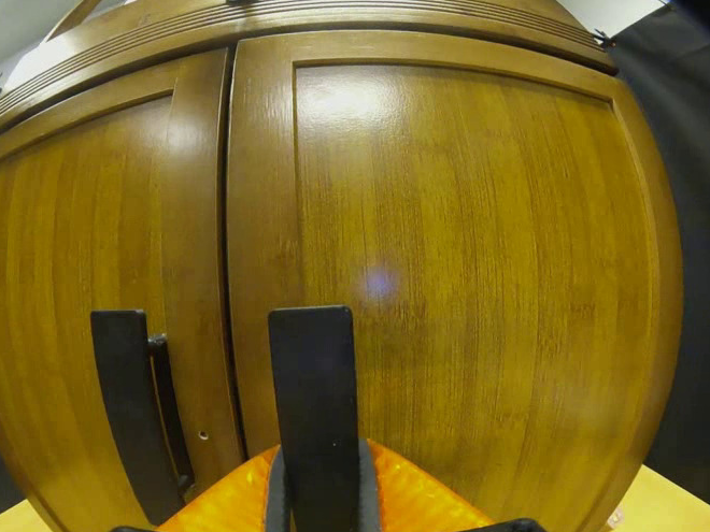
What's the camera depth reading for the spot at pixel (93, 139)?
Around 6.5 inches
What distance is there between the spot at pixel (342, 111) and the spot at pixel (325, 205)?
Around 2.4 inches
The spot at pixel (519, 231) — depth?
Around 6.3 inches
Tell me the distance from the viewpoint to the spot at pixel (325, 205).
Around 6.3 inches
Find the depth of the spot at pixel (321, 118).
Around 6.4 inches
Quick one: depth of the spot at pixel (426, 279)?
Around 6.2 inches
Where along the depth axis is the spot at pixel (342, 111), counting from the camera?
Around 6.4 inches
Please determine how far apart the spot at pixel (93, 139) and the spot at pixel (321, 118) are.
Around 6.1 inches
